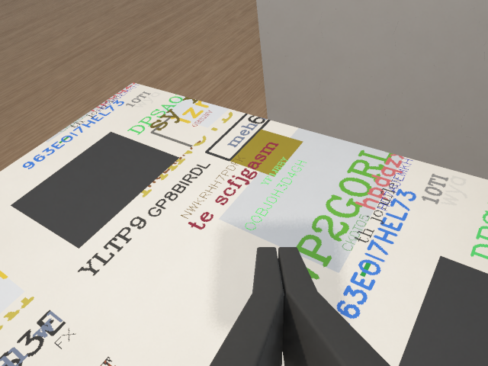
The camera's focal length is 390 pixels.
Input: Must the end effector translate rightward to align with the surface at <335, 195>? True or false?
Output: true
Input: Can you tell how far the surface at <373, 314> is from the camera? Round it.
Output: roughly 23 cm
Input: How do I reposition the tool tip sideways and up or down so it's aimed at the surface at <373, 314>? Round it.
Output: right 7 cm / down 8 cm
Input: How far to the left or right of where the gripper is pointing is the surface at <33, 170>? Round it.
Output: left 21 cm
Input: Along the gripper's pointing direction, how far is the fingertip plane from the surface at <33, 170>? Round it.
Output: roughly 25 cm
